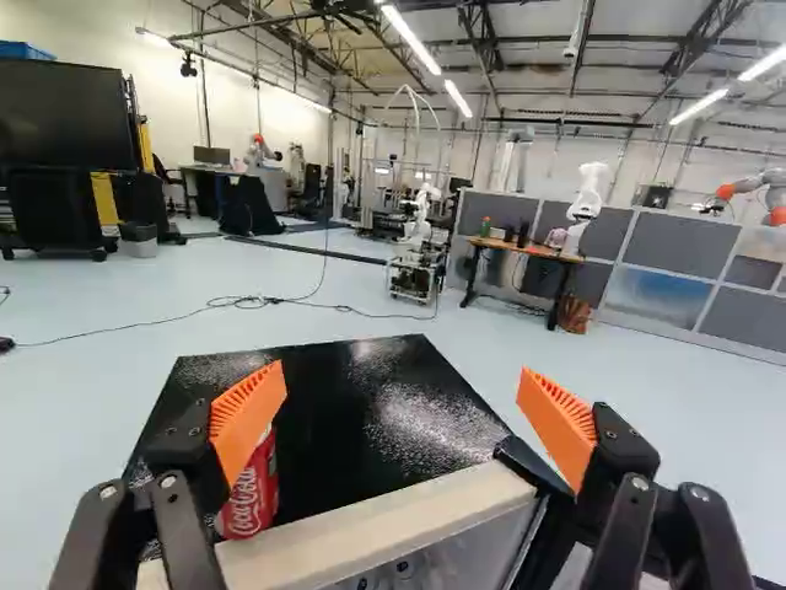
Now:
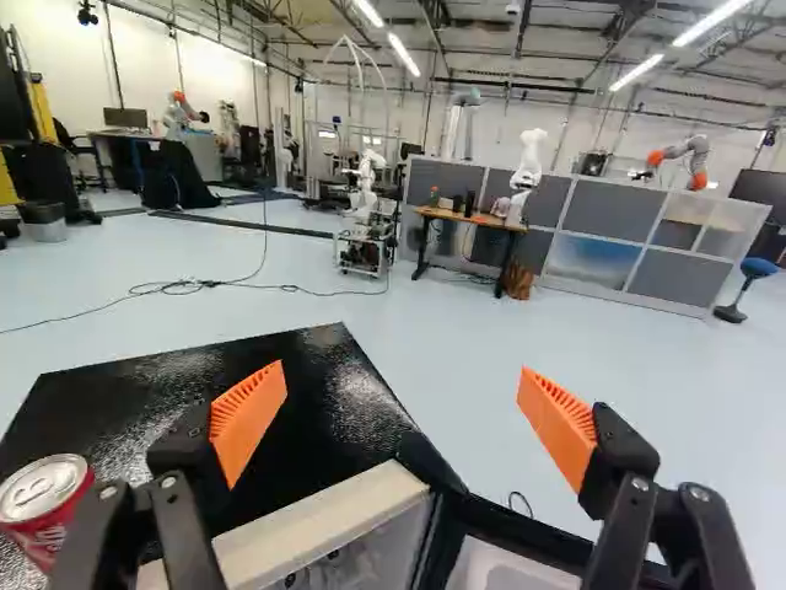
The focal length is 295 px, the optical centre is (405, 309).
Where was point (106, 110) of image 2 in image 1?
[196, 148]
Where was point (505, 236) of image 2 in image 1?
[559, 267]
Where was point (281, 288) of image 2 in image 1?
[336, 308]
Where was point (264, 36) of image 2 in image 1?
[332, 86]
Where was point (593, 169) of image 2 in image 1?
[657, 201]
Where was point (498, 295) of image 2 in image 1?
[550, 327]
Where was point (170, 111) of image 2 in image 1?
[250, 150]
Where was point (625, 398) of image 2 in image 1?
[702, 448]
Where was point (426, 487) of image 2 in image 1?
[534, 489]
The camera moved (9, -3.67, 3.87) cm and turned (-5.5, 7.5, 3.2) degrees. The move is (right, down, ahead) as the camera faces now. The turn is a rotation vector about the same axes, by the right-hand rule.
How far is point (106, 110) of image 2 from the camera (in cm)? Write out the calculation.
Match in image 1: (196, 148)
Lens distortion: too large to triangulate
Depth by eye ≈ 479.1 cm
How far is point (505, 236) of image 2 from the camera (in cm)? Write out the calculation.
Match in image 1: (559, 267)
Lens distortion: small
Corrected for the turn = (559, 267) rotated by (5.5, -7.5, -3.2) degrees = (512, 234)
Parallax in x = 512 - 505 = 7 px, too small to triangulate
Depth by eye ≈ 329.0 cm
